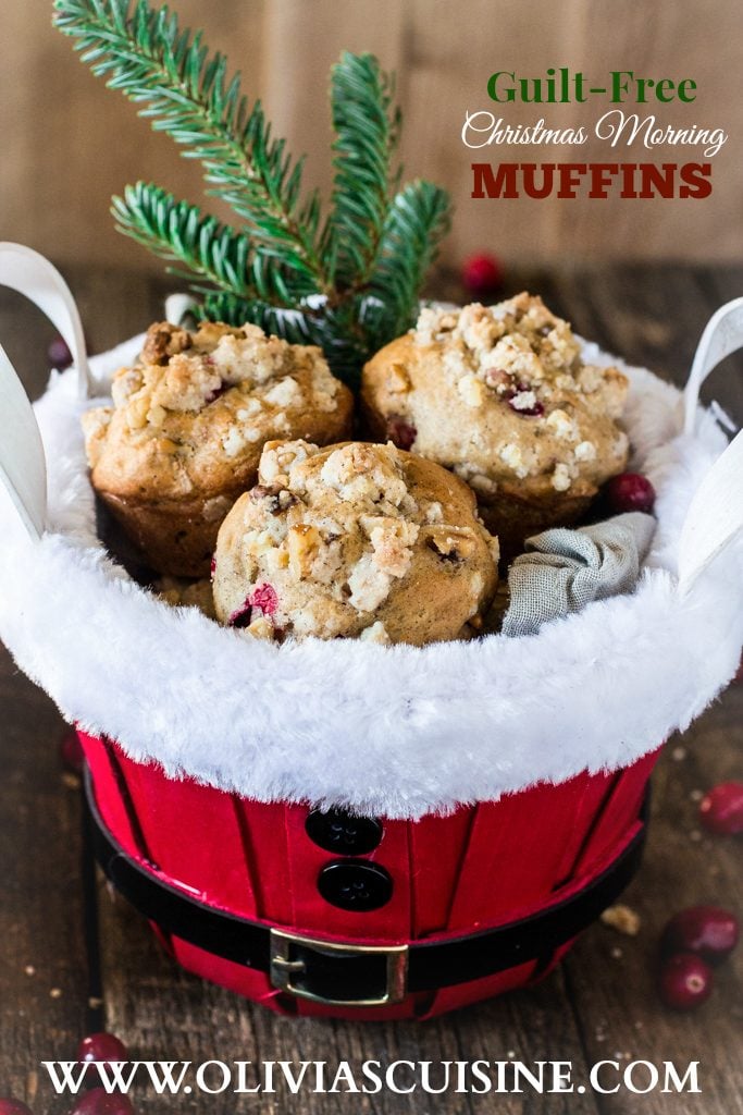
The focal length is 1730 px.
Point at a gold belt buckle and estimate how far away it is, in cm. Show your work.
Position in the image: (298, 967)
Edge pixels: (271, 959), (406, 977)
Apparent size = √((406 - 271)² + (977 - 959)²) = 136 px
Actual size ≈ 4.0 cm
Distance from the camera = focal length · actual size / apparent size = 1730 · 4.0 / 136 = 50.9 cm
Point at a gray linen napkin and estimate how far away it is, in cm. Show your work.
Position in the image: (574, 570)
Edge pixels: (504, 617), (654, 523)
Apparent size = √((654 - 504)² + (617 - 523)²) = 177 px
Actual size ≈ 4.8 cm
Distance from the camera = focal length · actual size / apparent size = 1730 · 4.8 / 177 = 46.9 cm
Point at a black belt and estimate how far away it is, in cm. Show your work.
Position in the image: (358, 960)
Edge pixels: (118, 889), (611, 902)
Apparent size = √((611 - 118)² + (902 - 889)²) = 493 px
Actual size ≈ 14.6 cm
Distance from the camera = focal length · actual size / apparent size = 1730 · 14.6 / 493 = 51.2 cm
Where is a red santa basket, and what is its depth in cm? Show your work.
Position in the image: (366, 885)
Edge pixels: (107, 872), (619, 890)
Apparent size = √((619 - 107)² + (890 - 872)²) = 512 px
Actual size ≈ 14.9 cm
Distance from the camera = focal length · actual size / apparent size = 1730 · 14.9 / 512 = 50.3 cm
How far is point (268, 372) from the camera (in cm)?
50.0
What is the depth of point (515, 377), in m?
0.497
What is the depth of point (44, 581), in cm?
45.8
